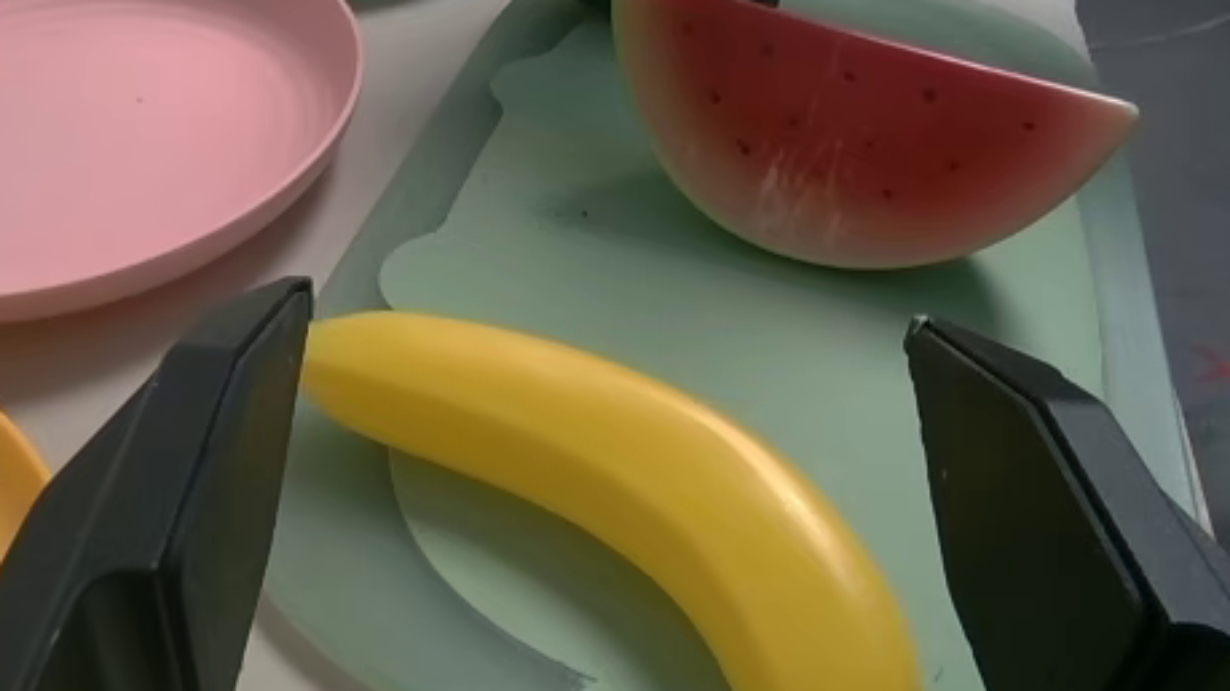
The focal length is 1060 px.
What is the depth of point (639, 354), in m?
0.270
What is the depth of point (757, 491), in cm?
19.5
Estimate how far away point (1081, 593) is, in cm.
8.7
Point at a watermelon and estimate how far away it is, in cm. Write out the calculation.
Location: (848, 148)
Edges: (631, 90), (1058, 206)
Size in pixels = √((1058 − 631)² + (206 − 90)²) = 442 px
Actual size ≈ 10.7 cm
Depth = focal length × actual size ÷ size in pixels = 1060 × 10.7 ÷ 442 = 25.7 cm
